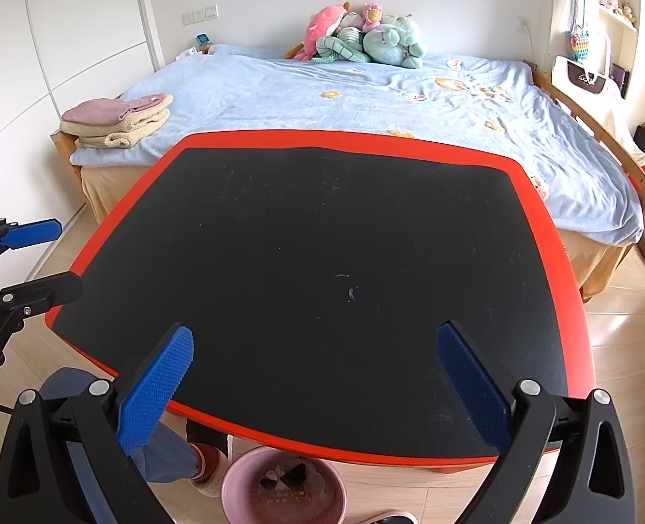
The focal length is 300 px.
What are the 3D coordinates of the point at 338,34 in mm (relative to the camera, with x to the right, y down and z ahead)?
(87, -1052, 1092)

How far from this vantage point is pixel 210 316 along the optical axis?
0.992 ft

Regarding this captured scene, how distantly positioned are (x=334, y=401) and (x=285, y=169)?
36.1 centimetres

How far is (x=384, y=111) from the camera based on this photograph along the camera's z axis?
0.755 metres

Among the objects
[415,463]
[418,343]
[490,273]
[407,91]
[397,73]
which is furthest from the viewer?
[397,73]

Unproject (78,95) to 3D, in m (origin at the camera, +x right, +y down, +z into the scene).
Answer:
(-1.287, -0.853, 0.979)

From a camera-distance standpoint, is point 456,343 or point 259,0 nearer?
point 456,343

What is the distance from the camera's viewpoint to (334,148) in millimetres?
504

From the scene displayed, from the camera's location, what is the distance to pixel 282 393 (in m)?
0.249

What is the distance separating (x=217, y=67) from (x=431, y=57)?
1.045 metres

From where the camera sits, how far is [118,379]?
2.82 inches

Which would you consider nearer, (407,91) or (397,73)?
(407,91)

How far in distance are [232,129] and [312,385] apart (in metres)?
0.680

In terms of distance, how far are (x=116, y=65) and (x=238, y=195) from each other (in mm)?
1669

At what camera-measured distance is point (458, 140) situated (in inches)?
25.17

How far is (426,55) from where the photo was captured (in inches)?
46.26

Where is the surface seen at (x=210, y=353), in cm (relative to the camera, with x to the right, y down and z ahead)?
(-11.1, 9.3, 27.5)

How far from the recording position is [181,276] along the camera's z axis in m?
0.338

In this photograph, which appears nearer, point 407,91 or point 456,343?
point 456,343

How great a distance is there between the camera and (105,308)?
0.307 m

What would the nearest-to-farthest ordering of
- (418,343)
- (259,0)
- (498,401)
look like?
(498,401) → (418,343) → (259,0)

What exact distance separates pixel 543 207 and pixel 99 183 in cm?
122.8

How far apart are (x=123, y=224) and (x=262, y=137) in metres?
0.316
